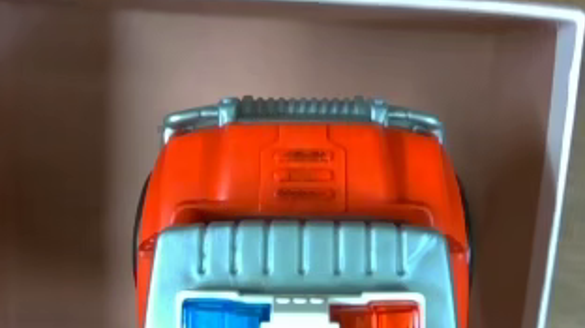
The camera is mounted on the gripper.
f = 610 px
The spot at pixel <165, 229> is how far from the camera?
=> 90 millimeters
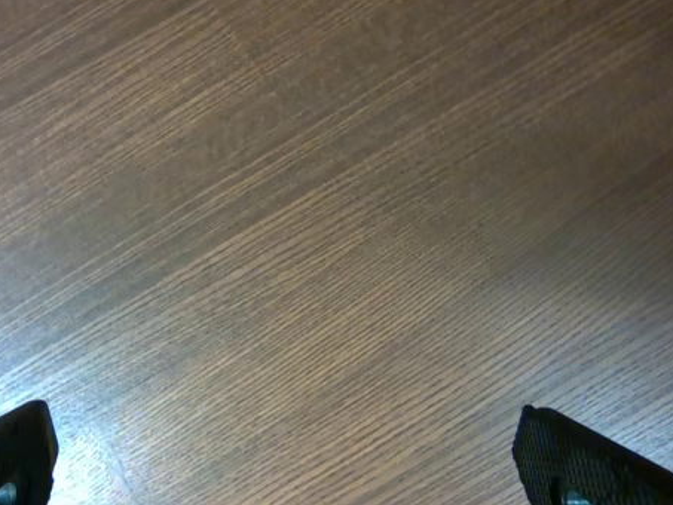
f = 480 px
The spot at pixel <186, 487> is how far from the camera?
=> 231 millimeters
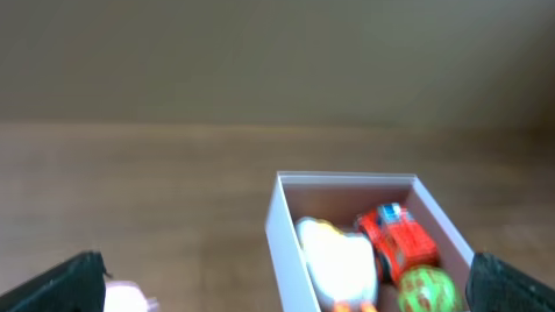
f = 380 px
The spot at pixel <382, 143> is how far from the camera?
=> 727 millimeters
